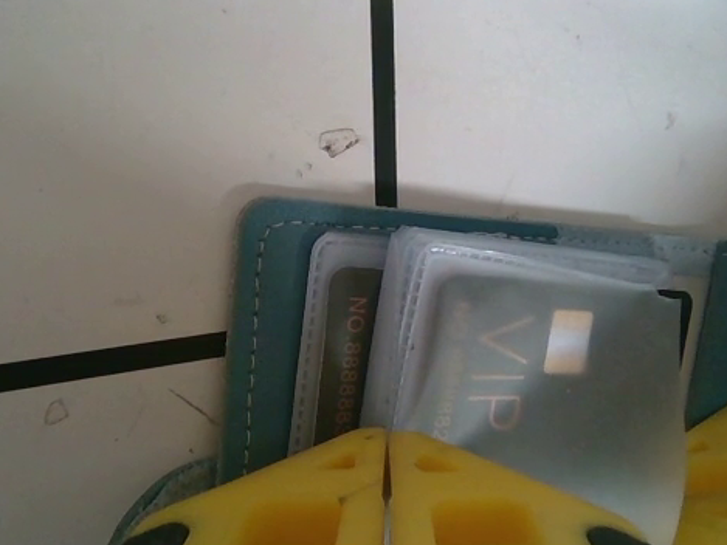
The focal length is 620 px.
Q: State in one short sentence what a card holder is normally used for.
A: It is normally used to store and carry cards, such as bank or membership cards.
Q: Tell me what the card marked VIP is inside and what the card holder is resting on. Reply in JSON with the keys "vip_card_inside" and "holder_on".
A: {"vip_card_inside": "clear plastic sleeve", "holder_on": "white tiled surface"}
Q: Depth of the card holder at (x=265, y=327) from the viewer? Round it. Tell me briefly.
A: About 9 centimetres from the camera.
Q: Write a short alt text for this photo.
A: Yellow gripper fingers reach over an open teal card holder with clear sleeves on a white tiled surface.
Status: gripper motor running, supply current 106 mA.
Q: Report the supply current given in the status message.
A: The supply current is 106 mA.
